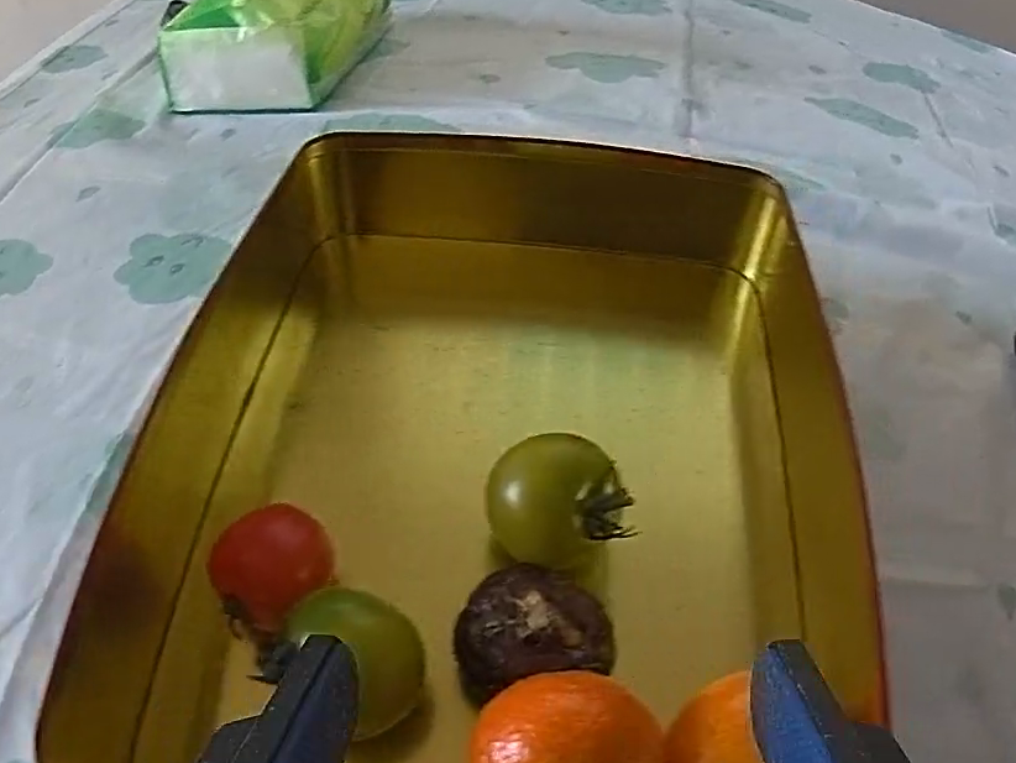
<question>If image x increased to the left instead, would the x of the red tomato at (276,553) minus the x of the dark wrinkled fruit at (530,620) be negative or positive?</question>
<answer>positive</answer>
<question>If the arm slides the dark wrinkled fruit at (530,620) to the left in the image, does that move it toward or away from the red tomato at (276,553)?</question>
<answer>toward</answer>
